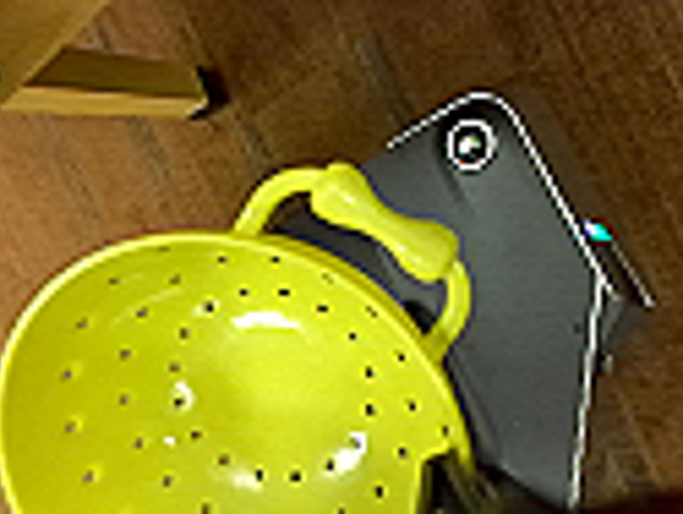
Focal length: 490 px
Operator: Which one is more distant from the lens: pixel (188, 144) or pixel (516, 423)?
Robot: pixel (188, 144)
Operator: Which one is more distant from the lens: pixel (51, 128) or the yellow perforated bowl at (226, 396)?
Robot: pixel (51, 128)
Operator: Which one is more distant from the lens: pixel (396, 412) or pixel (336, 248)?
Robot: pixel (336, 248)
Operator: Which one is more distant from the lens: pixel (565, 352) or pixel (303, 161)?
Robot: pixel (303, 161)
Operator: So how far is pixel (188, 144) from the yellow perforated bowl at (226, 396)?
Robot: 108.5 cm
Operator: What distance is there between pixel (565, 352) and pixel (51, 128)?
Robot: 145.3 cm
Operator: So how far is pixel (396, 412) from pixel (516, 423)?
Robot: 48.8 cm
